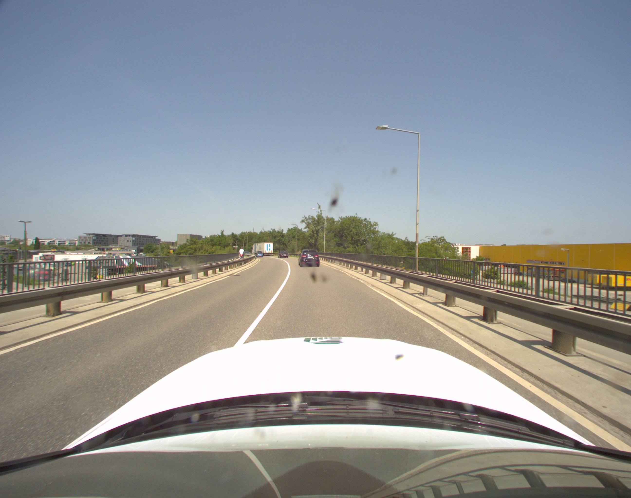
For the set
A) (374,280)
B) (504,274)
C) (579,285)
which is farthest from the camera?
(374,280)

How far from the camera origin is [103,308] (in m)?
6.03

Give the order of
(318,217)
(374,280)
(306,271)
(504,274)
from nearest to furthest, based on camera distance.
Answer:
(504,274) < (374,280) < (306,271) < (318,217)

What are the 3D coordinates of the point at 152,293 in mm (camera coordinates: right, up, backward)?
(-5677, -1543, -7983)

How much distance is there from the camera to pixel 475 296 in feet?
15.0

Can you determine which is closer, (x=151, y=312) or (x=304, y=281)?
(x=151, y=312)

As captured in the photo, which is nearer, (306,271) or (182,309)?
(182,309)

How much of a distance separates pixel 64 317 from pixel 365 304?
6.97 meters

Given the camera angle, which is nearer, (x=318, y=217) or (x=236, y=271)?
(x=236, y=271)

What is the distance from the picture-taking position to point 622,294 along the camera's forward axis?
15.5 feet

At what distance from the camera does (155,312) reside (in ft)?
19.7

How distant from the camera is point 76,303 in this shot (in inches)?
251

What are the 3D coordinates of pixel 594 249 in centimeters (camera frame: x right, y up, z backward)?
(9158, -71, -7889)

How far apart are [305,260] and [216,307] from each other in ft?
46.3

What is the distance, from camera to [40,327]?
4.61 metres

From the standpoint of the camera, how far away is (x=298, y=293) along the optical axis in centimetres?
835

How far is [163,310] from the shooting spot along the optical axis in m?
6.16

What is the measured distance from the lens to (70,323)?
4945 mm

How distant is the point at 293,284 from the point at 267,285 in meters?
1.21

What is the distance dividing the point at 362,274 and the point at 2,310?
1260 cm

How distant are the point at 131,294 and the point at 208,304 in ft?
10.0

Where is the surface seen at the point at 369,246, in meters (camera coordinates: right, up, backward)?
(8.83, 0.14, -41.61)

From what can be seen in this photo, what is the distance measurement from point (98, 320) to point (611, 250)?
117866 millimetres
